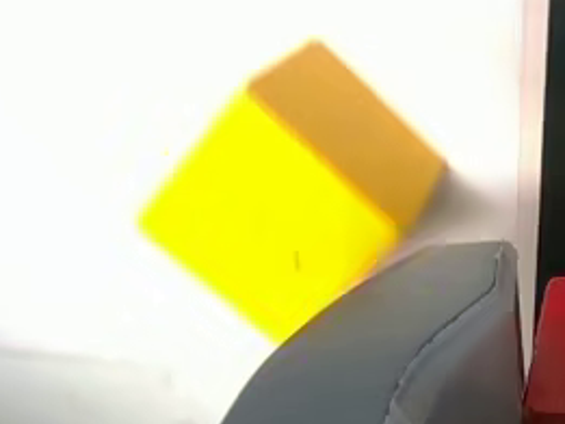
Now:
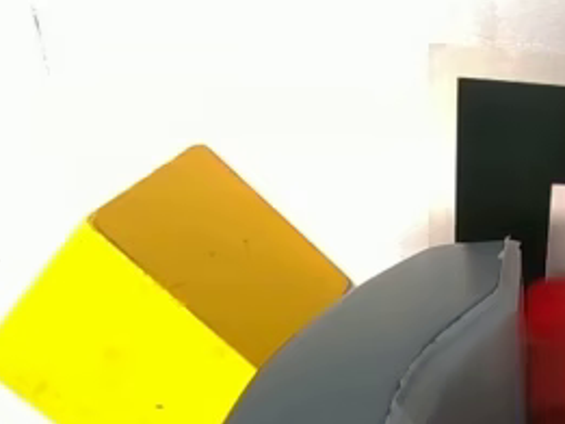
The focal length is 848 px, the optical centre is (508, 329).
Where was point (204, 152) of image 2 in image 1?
[320, 49]
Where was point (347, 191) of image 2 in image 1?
[446, 81]
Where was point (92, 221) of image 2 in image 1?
[247, 89]
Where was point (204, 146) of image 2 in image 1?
[319, 43]
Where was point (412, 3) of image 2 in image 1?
out of view
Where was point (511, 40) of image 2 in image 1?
out of view
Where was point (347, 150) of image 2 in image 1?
[448, 43]
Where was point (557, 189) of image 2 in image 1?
out of view
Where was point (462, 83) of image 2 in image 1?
out of view
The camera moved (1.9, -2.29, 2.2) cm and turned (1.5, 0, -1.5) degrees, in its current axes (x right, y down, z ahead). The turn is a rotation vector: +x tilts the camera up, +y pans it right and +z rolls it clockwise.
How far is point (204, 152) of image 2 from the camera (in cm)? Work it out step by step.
In image 1: (320, 49)
Lens distortion: small
Without the rotation = (320, 49) rotated by (-1.5, 0, 1.5) degrees = (329, 69)
Shift in x = 329 − 204 = 125 px
Pixels from centre = 329 − 508 = -179 px
Depth = (focal length × move right − pixels from centre × move ahead) ÷ shift = (848 × 1.9 − (-179) × 2.2) ÷ 125 = (1611.2 − (-393.8)) ÷ 125 = 2005 ÷ 125 = 16.0 cm
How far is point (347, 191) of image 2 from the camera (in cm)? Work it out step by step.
In image 1: (446, 81)
Lens distortion: small
Without the rotation = (446, 81) rotated by (-1.5, 0, 1.5) degrees = (453, 103)
Shift in x = 453 − 347 = 106 px
Pixels from centre = 453 − 508 = -55 px
Depth = (focal length × move right − pixels from centre × move ahead) ÷ shift = (848 × 1.9 − (-55) × 2.2) ÷ 106 = (1611.2 − (-121)) ÷ 106 = 1732.2 ÷ 106 = 16.3 cm
